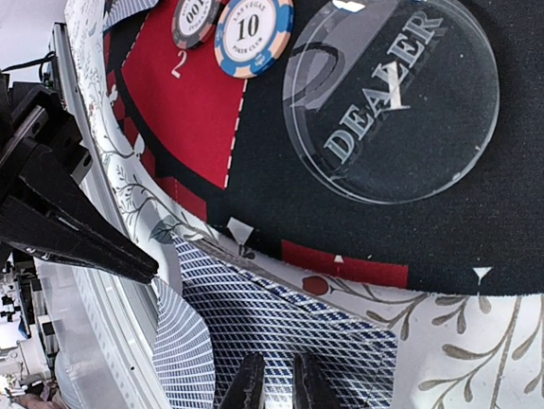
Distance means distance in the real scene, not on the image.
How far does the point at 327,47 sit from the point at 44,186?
0.126m

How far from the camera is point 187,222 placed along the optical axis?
0.149 metres

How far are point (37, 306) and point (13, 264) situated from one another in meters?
2.809

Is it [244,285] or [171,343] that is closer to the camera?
[244,285]

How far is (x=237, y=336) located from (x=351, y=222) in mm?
56

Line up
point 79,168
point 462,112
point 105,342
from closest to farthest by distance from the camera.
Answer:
point 462,112, point 79,168, point 105,342

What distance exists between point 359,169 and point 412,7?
4.7cm

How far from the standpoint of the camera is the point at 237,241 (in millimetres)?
124

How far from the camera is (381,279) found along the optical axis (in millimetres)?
86

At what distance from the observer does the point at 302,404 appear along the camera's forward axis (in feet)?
0.217

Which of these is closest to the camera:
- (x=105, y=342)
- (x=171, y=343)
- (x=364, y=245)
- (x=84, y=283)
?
(x=364, y=245)

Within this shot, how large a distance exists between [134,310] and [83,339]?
209 millimetres

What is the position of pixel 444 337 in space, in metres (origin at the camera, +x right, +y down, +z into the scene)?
(0.048, 0.037, 0.076)

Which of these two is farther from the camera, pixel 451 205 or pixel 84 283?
pixel 84 283

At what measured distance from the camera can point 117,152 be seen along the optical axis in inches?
8.09

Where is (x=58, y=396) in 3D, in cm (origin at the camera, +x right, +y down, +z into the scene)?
(-64.9, 58.3, 71.1)

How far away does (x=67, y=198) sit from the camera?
123 millimetres

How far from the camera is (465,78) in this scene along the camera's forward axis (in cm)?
6.3

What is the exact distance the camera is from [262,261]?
0.382ft

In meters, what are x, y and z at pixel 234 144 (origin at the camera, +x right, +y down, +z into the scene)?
(-0.014, -0.023, 0.122)

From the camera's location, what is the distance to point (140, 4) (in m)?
0.163

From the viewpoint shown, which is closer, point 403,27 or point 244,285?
point 403,27
